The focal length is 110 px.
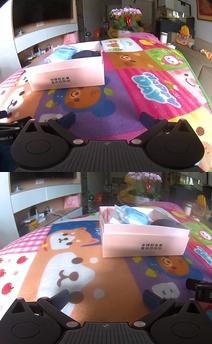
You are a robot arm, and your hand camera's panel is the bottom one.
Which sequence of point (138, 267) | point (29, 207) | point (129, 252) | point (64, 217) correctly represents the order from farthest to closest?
point (64, 217) > point (29, 207) > point (129, 252) > point (138, 267)

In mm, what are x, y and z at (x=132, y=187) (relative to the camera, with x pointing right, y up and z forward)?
(319, 878, 1189)

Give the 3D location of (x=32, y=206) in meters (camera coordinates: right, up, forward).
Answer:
(-1.047, 0.749, 1.262)

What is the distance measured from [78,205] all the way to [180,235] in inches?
89.78

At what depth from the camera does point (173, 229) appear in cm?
19.8

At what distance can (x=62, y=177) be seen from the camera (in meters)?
1.51

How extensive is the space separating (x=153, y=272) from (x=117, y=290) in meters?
0.08

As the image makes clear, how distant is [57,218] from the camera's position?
1522mm

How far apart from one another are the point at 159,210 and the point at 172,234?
0.47 metres

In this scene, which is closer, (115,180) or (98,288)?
(98,288)

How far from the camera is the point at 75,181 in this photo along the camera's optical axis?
6.331 ft

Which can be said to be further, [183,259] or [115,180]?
[115,180]

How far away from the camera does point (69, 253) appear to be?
24.4 cm

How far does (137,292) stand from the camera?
0.16 metres

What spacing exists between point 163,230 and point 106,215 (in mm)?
173

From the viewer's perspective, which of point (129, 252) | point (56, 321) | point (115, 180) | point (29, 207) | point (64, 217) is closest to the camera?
point (56, 321)

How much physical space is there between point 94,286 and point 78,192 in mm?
2361

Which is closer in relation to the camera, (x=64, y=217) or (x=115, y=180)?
(x=64, y=217)

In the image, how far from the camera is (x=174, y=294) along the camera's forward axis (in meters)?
0.15

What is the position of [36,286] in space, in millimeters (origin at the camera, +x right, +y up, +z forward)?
(-116, -47, 163)

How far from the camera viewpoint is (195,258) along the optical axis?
22.7 centimetres

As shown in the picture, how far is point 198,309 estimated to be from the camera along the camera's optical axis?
0.202 feet

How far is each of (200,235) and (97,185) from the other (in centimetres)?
460.6
